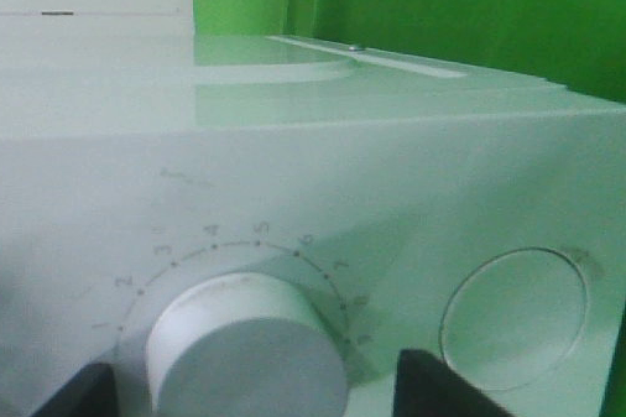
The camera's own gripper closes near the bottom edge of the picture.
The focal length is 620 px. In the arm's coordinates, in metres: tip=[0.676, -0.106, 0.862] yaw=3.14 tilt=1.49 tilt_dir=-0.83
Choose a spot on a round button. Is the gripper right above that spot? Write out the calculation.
Round button: pixel (516, 318)
Spot straight below the gripper: (241, 403)
Error right in the image ~ 0.003 m
Error up in the image ~ 0.020 m
Image right, in the arm's axes = (cos(yaw), sin(yaw)) = (cos(3.14), sin(3.14)) = (-1.000, 0.002)
Image up, in the arm's axes = (-sin(yaw), cos(yaw)) = (-0.002, -1.000)
Move = error right * image right + error up * image up = 0.003 * (-1.000, 0.002) + 0.020 * (-0.002, -1.000) = (-0.003, -0.020) m
Goal = tip + move = (0.676, -0.106) + (-0.003, -0.020) = (0.673, -0.126) m
Length of the move = sqrt((-0.003)**2 + (-0.020)**2) = 0.02022 m
Lined up (within 0.02 m)? 0.02022 >= 0.02, so no
